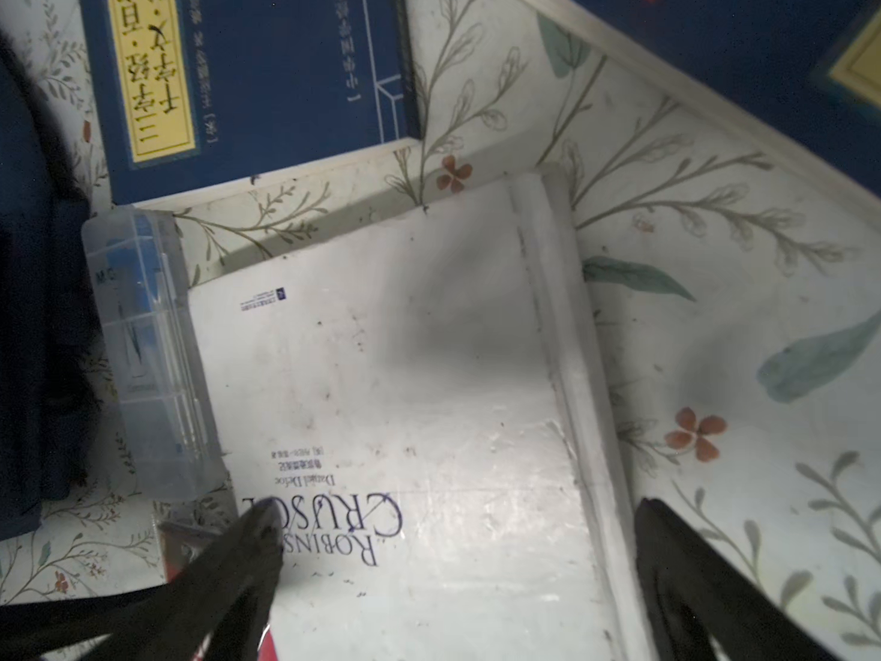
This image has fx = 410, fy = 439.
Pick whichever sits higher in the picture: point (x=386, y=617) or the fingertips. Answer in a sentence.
In the picture, the fingertips appear higher than point (x=386, y=617).
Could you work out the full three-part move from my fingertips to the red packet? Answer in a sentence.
Shift 5.6 inches to the left, 4.6 inches down and 2.8 inches forward.
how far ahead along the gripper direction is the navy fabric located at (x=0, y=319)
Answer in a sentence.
I'd say 4.1 inches.
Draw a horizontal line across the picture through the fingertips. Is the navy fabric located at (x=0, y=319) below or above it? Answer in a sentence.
The navy fabric located at (x=0, y=319) appears above the fingertips in the picture.
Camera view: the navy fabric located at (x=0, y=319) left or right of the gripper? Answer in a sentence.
I'd say left.
